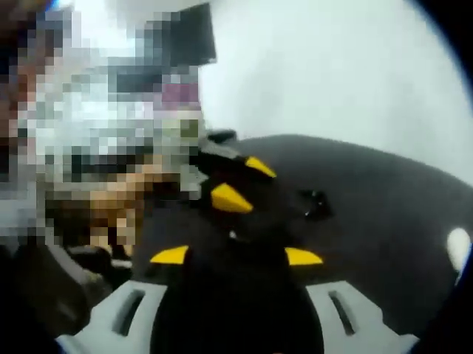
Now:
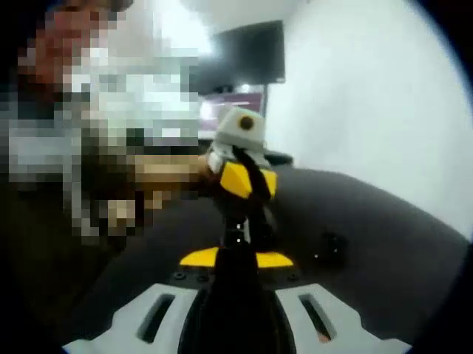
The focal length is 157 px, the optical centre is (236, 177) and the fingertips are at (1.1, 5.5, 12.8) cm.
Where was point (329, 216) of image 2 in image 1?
[297, 175]
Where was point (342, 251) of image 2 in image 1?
[324, 202]
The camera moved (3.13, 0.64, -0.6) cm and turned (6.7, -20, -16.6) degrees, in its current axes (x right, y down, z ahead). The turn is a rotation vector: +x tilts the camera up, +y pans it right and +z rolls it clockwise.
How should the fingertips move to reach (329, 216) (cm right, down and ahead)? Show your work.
Same point in image 1: (297, 175)
Lens distortion: too large to triangulate
Estimated depth ≈ 22.4 cm
Right of the camera ≈ 15.7 cm
Down from the camera ≈ 6.5 cm
Offset = (right, down, depth) - fingertips = (15.7, 6.5, 22.4) - (1.1, 5.5, 12.8) = (14.6, 1.0, 9.6) cm
Between the fingers? no
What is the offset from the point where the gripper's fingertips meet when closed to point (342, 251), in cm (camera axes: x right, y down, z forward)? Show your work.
Same point in image 1: (324, 202)
Lens distortion: too large to triangulate
Estimated depth ≈ 13.4 cm
Right of the camera ≈ 12.0 cm
Down from the camera ≈ 8.5 cm
Offset = (right, down, depth) - fingertips = (12.0, 8.5, 13.4) - (1.1, 5.5, 12.8) = (10.9, 3.0, 0.6) cm
Between the fingers? no
